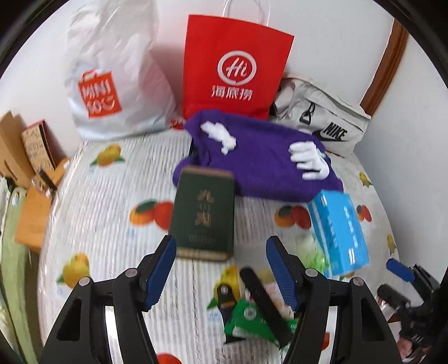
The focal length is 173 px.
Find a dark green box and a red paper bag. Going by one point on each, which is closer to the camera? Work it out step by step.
Dark green box: pixel (206, 215), depth ≈ 20.6 cm
Red paper bag: pixel (235, 67), depth ≈ 29.4 cm
Depths: 20.6 < 29.4
Answer: dark green box
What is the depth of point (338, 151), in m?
0.447
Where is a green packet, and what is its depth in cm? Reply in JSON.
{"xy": [252, 316], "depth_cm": 18.0}
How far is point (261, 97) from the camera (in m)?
0.365
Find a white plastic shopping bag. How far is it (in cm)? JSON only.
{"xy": [115, 84], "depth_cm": 20.5}
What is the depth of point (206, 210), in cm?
21.0
